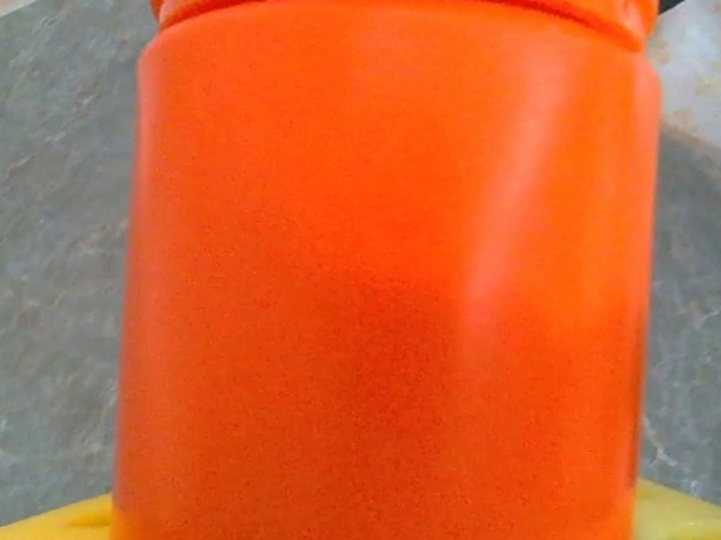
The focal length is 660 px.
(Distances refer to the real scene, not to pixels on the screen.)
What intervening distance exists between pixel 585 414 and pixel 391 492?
0.018 m

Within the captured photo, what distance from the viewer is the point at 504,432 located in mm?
52

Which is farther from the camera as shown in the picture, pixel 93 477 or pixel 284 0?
pixel 93 477

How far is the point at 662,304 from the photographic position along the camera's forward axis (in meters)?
0.453

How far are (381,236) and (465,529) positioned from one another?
2.4 cm

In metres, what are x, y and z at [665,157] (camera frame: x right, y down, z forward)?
(0.270, -0.100, 0.577)

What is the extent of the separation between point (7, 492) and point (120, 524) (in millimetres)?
272

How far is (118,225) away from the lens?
1.302 ft

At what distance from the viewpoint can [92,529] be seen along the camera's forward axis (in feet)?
0.238

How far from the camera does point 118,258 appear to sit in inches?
15.01

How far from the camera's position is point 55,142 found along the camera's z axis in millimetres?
431

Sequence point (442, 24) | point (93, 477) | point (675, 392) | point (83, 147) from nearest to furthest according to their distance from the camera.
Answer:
point (442, 24)
point (93, 477)
point (675, 392)
point (83, 147)

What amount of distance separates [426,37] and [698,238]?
52.9 centimetres

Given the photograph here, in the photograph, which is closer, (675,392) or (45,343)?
(45,343)

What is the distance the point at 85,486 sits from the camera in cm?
29.5

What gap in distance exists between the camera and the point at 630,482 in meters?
0.062

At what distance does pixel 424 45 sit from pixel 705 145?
67.0 cm

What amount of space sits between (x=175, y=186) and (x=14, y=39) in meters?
0.531

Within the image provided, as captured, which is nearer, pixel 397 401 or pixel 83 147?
pixel 397 401

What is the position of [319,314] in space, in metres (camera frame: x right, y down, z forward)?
(-0.003, 0.003, 0.050)

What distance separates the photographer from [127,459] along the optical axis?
0.200ft

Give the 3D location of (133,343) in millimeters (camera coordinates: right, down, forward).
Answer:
(-21, 7, 60)

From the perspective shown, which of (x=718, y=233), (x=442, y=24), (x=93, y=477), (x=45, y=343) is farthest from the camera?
(x=718, y=233)
